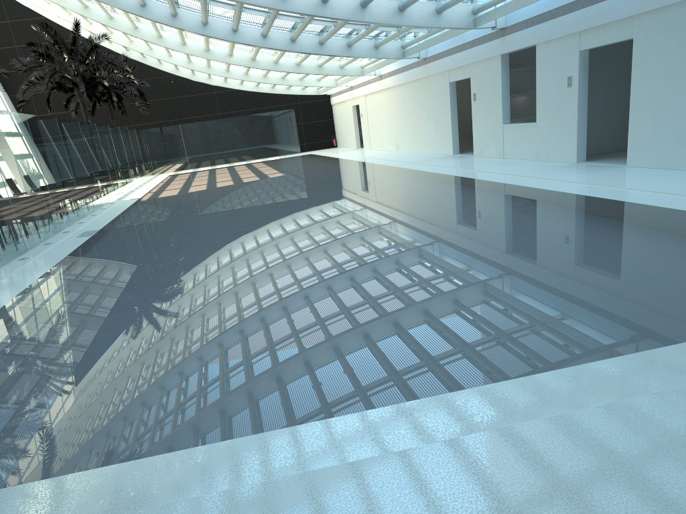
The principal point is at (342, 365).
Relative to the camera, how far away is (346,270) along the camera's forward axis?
268 inches

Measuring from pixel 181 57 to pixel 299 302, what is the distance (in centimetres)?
2905

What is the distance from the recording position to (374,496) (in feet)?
8.59

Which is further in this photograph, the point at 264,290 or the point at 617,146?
the point at 617,146

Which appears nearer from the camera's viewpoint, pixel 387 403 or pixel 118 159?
pixel 387 403

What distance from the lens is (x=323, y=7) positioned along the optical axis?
14.0 meters

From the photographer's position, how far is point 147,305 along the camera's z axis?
654 centimetres

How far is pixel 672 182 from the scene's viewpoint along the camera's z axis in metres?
9.18

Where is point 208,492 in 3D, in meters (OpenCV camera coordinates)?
(-0.66, 0.62, 2.86)

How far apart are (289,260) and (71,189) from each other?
11045mm

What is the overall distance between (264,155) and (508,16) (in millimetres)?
24484

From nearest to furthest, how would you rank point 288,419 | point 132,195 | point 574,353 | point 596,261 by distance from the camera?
point 288,419
point 574,353
point 596,261
point 132,195

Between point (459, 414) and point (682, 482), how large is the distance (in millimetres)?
1154

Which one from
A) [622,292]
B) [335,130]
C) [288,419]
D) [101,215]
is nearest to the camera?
[288,419]

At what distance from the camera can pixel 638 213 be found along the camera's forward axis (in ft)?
25.0

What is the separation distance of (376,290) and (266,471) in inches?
129

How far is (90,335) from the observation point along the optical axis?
5.74 meters

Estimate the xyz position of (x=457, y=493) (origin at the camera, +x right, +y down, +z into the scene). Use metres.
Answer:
(0.50, 0.56, 2.56)

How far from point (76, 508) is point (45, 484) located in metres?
0.42

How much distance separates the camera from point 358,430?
3.27 m

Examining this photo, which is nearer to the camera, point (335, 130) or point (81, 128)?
point (81, 128)

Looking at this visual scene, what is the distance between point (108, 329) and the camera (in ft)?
19.2

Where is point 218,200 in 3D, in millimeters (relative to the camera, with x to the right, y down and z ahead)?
(-3553, -4701, 16611)
